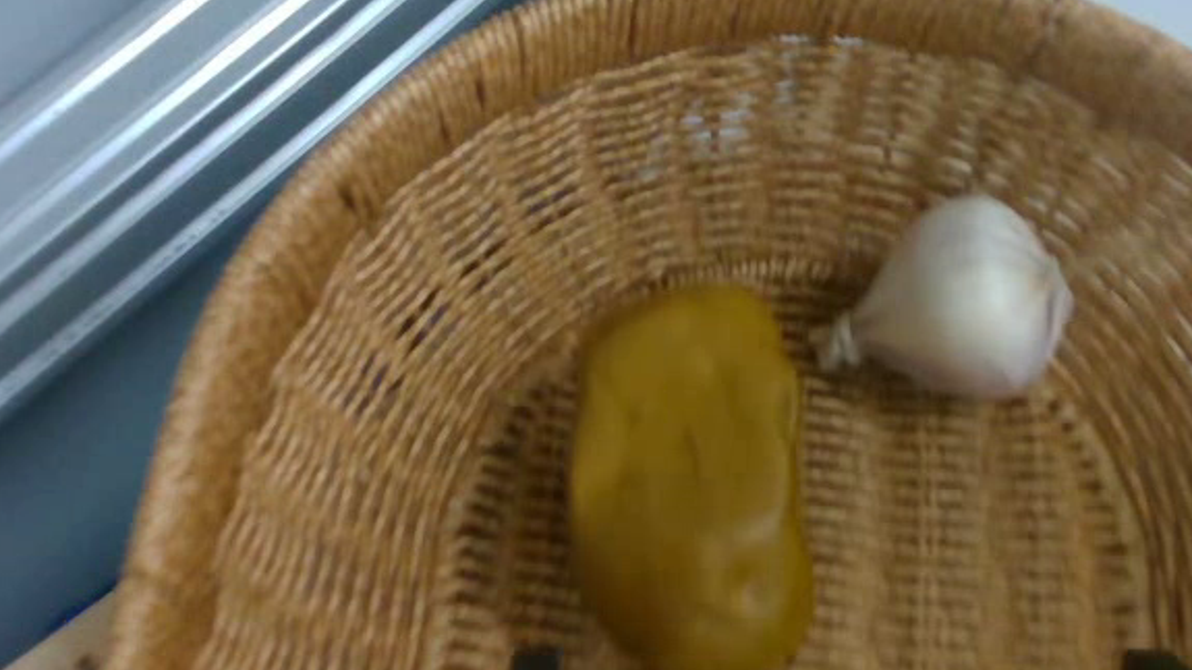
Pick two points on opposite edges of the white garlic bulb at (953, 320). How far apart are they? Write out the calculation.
Physical size ~ 4.5 cm
Endpoints: (887, 262), (1026, 386)
Apparent size = sqrt((1026 - 887)**2 + (386 - 262)**2) = 186 px
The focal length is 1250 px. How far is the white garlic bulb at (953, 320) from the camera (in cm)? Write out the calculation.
Depth = focal length * physical size / apparent size = 1250 * 4.5 / 186 = 30.2 cm
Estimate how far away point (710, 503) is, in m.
0.265
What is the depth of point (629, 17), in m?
0.299
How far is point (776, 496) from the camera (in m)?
0.266
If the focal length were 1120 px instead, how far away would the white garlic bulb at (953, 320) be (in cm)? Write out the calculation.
Depth = focal length * physical size / apparent size = 1120 * 4.5 / 186 = 27.1 cm
